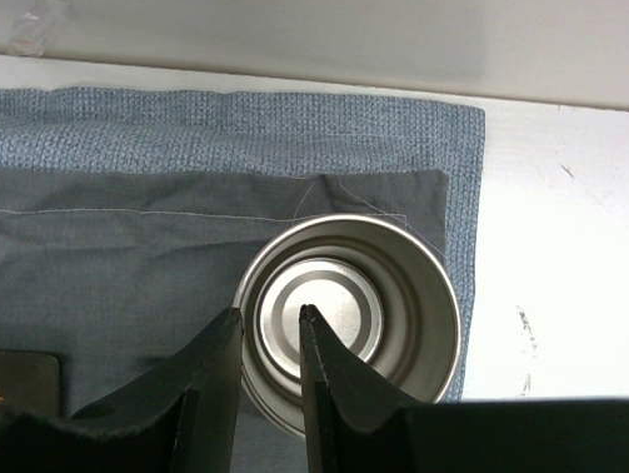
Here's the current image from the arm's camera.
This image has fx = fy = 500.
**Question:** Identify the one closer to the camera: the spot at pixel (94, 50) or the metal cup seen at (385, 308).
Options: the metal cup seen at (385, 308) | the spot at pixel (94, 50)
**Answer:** the metal cup seen at (385, 308)

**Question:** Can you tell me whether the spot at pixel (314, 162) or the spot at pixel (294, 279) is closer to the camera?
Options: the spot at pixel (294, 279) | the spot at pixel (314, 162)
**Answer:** the spot at pixel (294, 279)

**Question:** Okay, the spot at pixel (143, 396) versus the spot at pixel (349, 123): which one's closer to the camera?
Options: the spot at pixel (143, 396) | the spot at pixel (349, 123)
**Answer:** the spot at pixel (143, 396)

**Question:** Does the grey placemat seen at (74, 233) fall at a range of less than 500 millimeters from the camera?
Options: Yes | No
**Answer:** Yes

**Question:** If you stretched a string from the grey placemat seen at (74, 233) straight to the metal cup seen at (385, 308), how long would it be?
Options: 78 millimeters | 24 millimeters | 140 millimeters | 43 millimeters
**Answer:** 140 millimeters

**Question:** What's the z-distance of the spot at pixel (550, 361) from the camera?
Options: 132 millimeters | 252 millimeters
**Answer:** 252 millimeters

